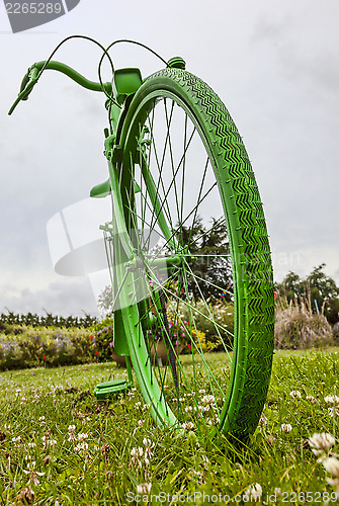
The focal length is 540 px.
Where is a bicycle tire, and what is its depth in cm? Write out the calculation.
Location: (241, 256)
Edge pixels: (180, 71), (223, 432)
Span in pixels = √((223 - 180)² + (432 - 71)²) = 364 px
True span ≈ 58.8 cm
Distance from the camera = focal length × true span / span in pixels = 540 × 58.8 / 364 = 87.2 cm
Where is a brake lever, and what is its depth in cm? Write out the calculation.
Location: (26, 86)
Edge pixels: (9, 114), (36, 67)
Span in pixels = √((36 - 9)² + (114 - 67)²) = 54 px
True span ≈ 14.1 cm
Distance from the camera = focal length × true span / span in pixels = 540 × 14.1 / 54 = 141.0 cm
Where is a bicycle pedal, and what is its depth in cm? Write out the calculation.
Location: (110, 389)
Edge pixels: (94, 394), (129, 384)
Span in pixels = √((129 - 94)² + (394 - 384)²) = 36 px
True span ≈ 9.5 cm
Distance from the camera = focal length × true span / span in pixels = 540 × 9.5 / 36 = 142.5 cm
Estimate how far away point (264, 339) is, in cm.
84.9
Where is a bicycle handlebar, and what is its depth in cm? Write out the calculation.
Location: (60, 68)
Edge pixels: (21, 82), (110, 83)
Span in pixels = √((110 - 21)² + (83 - 82)²) = 89 px
True span ≈ 23.0 cm
Distance from the camera = focal length × true span / span in pixels = 540 × 23.0 / 89 = 139.6 cm
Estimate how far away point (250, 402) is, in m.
0.86
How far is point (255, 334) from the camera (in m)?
0.84
